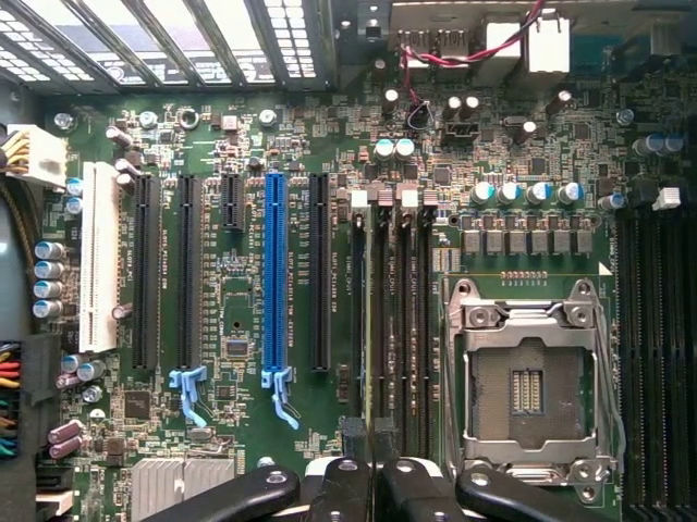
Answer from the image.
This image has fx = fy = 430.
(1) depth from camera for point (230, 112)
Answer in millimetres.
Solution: Maybe 210 mm.
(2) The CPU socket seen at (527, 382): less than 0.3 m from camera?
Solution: yes
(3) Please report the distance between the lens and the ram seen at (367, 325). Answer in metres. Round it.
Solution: Its depth is about 0.20 m.
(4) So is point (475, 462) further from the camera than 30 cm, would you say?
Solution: no
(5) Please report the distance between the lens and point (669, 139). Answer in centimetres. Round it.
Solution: About 20 cm from the camera.
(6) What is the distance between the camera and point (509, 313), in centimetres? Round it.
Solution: 20 cm from the camera.
